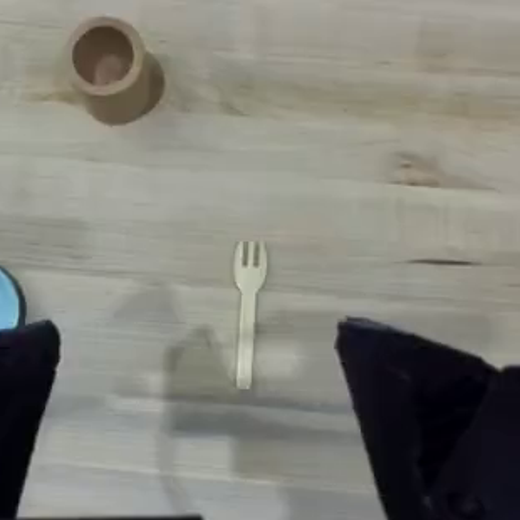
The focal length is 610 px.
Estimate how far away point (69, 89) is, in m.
0.492
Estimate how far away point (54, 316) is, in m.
0.478
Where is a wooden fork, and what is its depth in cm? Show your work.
Position in the image: (250, 254)
Endpoints: (250, 242), (250, 386)
Span in pixels = 386 - 242 = 144 px
Actual span ≈ 11.1 cm
Distance from the camera = focal length * actual span / span in pixels = 610 * 11.1 / 144 = 47.0 cm
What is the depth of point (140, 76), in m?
0.436
